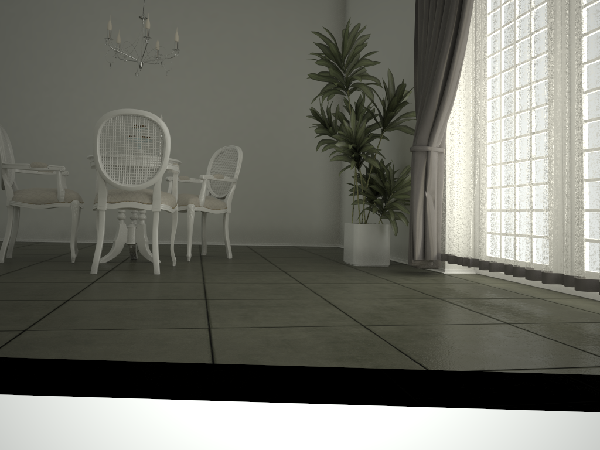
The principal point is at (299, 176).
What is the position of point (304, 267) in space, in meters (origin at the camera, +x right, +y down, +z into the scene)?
(0.03, 0.72, 4.10)

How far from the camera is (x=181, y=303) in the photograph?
7.74ft

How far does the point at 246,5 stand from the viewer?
6875 mm

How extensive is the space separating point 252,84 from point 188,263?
3291 millimetres

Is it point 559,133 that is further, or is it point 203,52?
point 203,52

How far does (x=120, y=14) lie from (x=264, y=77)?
1.97 meters

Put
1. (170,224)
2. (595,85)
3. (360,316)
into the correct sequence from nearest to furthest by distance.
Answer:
(360,316) → (595,85) → (170,224)

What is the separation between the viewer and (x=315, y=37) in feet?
23.1

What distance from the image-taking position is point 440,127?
3720 mm

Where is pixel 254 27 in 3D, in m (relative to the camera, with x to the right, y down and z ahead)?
(-0.61, -1.97, 6.88)

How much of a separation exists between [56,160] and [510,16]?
5.33m

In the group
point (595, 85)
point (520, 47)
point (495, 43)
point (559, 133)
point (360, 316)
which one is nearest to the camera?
point (360, 316)

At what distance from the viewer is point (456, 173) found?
374cm

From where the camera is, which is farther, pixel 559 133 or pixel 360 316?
pixel 559 133

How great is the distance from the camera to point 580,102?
8.16ft

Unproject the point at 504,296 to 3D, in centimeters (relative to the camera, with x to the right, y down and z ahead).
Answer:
(113, 66, 286)

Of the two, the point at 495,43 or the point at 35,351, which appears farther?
the point at 495,43

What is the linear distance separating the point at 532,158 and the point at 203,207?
265cm

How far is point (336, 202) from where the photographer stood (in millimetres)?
6939

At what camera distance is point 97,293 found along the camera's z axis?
2.57 meters

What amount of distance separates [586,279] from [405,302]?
2.77 feet

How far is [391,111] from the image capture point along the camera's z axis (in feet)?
13.8

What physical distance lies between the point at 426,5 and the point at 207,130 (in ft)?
11.7
